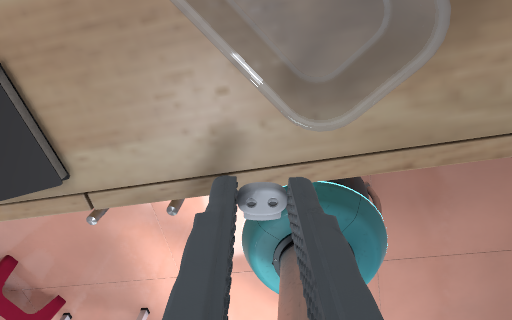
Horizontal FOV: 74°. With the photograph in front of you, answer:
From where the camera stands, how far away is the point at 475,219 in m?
1.174

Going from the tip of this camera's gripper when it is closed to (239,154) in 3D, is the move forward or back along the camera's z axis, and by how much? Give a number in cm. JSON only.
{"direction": "forward", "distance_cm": 9.1}

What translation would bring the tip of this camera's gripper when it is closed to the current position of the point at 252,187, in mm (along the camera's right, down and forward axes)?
(-5, -3, -7)

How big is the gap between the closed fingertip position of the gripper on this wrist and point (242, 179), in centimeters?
10.4

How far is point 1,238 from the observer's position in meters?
1.461

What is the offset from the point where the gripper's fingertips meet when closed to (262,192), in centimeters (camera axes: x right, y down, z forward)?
(0.0, 0.0, -0.8)

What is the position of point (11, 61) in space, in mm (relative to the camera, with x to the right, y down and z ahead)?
(-175, -71, 245)

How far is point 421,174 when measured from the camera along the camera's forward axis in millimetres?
1120

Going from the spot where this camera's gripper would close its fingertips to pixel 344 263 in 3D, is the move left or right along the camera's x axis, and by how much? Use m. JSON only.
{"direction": "right", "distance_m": 0.023}

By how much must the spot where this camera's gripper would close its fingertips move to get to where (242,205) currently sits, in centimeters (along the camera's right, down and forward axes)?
(-0.9, 0.6, -0.5)

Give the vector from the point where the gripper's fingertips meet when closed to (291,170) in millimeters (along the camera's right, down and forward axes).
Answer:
(24, -8, 95)

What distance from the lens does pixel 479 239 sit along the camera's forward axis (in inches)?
47.59

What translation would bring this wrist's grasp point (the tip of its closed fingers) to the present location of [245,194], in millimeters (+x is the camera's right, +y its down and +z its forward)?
(-8, 1, -7)

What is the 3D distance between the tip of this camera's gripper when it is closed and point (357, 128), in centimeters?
10.6

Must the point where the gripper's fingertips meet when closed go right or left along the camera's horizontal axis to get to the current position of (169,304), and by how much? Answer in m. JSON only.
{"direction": "left", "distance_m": 0.024}

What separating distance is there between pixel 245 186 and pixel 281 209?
0.067 ft

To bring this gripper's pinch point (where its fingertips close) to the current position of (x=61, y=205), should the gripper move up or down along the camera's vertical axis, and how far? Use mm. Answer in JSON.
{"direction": "down", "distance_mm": 25}

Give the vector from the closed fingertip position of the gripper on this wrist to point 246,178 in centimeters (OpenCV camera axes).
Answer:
(-1.1, -0.1, 10.2)

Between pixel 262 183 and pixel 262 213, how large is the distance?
0.048ft

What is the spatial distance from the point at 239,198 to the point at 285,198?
0.071 feet
